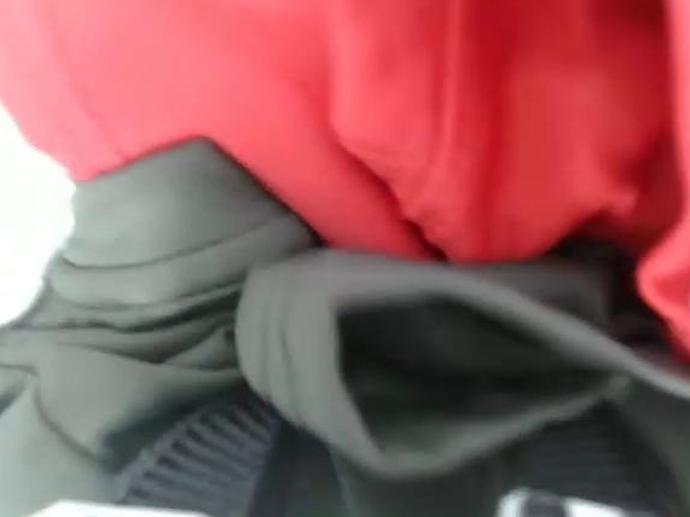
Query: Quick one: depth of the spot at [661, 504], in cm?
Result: About 9.3 centimeters
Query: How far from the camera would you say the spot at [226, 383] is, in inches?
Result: About 5.2 inches
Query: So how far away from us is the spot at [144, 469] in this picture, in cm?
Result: About 10.5 centimeters
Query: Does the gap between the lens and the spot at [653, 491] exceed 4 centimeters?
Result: Yes
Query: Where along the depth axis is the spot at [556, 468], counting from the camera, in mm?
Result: About 107 millimeters
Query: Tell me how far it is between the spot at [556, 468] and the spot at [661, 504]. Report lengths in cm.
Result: About 1.9 centimeters
